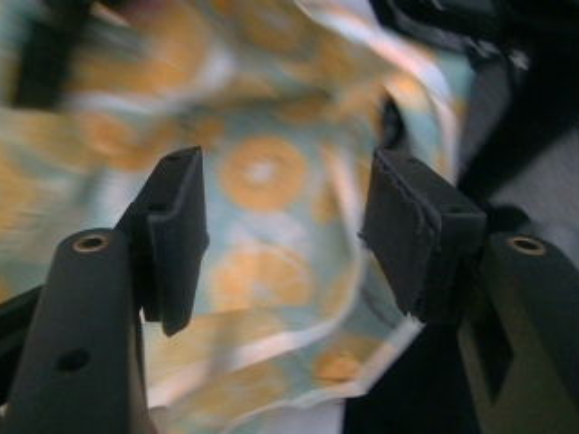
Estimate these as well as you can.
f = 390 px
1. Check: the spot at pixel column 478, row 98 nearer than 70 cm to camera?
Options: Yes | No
No
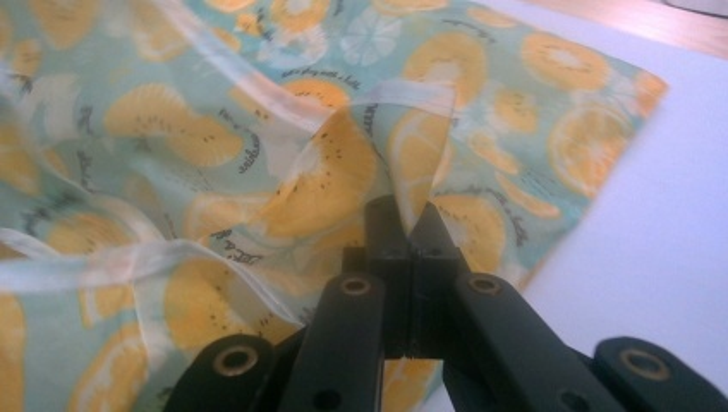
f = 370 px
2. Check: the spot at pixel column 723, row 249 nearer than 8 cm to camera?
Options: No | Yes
No
